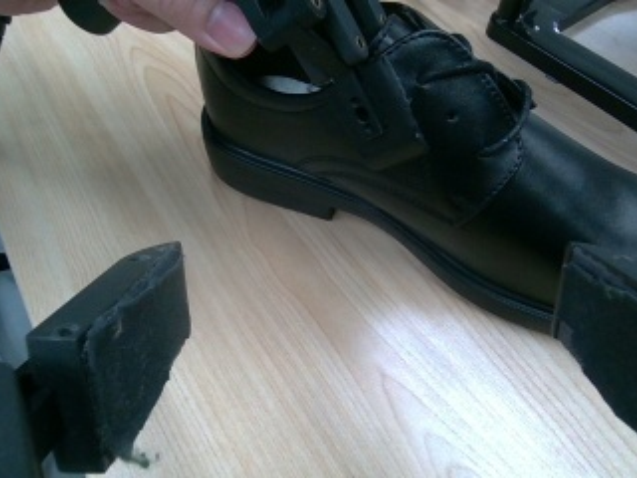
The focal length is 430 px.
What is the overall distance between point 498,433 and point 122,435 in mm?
167

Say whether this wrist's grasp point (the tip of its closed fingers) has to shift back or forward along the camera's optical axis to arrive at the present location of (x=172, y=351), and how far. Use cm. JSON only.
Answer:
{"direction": "back", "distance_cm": 2.5}

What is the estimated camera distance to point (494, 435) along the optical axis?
0.18 metres

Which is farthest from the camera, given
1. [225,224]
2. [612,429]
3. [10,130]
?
[10,130]

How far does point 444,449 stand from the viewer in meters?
0.18

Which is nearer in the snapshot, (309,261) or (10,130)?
(309,261)

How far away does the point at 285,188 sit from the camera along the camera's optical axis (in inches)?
9.07

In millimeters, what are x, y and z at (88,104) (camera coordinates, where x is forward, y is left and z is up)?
(308, 161, 94)

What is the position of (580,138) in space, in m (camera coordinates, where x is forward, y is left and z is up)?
(0.268, -0.167, 0.064)

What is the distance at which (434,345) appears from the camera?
0.21 meters

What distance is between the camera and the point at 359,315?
0.22 metres

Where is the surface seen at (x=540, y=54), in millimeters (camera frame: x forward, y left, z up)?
(298, -157, 130)

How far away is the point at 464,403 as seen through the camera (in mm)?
191

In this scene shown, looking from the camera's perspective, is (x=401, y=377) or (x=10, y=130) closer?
(x=401, y=377)

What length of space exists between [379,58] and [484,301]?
0.404ft

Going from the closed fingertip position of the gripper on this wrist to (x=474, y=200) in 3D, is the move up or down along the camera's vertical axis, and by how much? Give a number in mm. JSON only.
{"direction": "up", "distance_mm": 22}

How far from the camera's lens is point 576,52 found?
0.29 metres

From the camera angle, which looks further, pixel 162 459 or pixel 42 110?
pixel 42 110

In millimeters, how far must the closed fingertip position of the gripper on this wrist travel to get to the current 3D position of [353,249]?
124

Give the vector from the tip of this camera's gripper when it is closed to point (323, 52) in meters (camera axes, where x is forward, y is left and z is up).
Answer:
(0.031, 0.011, 0.068)

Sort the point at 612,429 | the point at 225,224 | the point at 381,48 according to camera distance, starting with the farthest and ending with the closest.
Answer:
1. the point at 225,224
2. the point at 612,429
3. the point at 381,48

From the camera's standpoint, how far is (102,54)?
336mm

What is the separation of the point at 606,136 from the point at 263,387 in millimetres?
257

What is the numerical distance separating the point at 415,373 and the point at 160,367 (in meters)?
0.14

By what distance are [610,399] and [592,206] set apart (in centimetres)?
11.5

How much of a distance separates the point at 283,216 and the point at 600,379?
0.19m

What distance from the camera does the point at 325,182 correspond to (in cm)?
21.3
